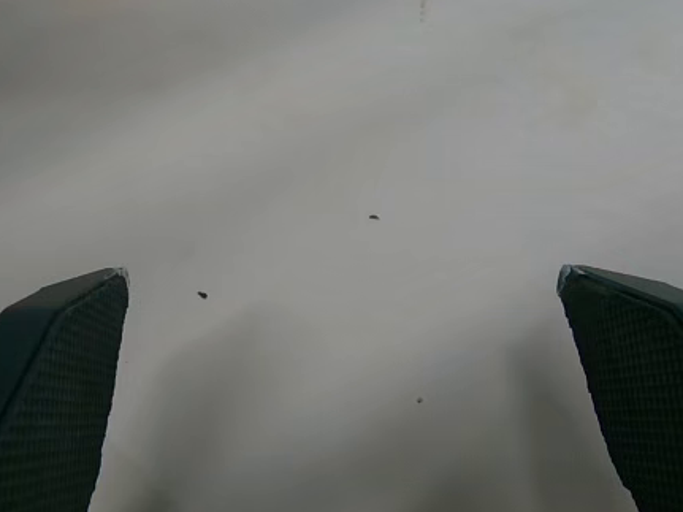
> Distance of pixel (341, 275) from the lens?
Depth: 14.2 centimetres.
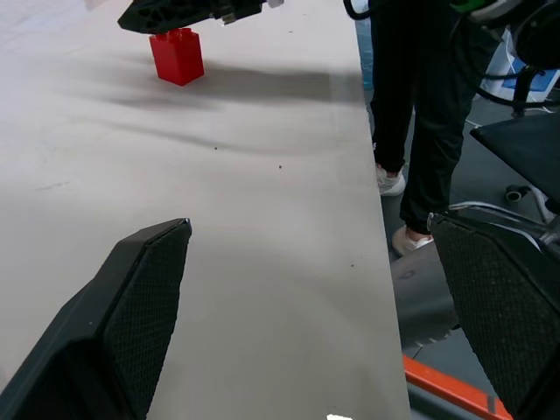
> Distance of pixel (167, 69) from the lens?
Depth: 29.0 centimetres.
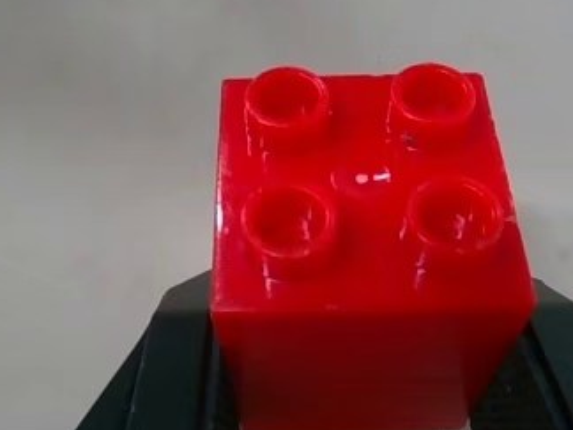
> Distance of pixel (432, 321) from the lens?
Depth: 7.0 centimetres.
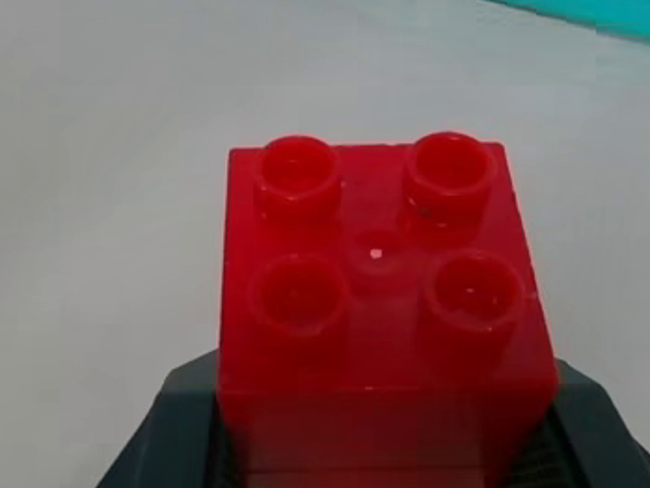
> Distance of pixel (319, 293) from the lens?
Depth: 7.2 centimetres.
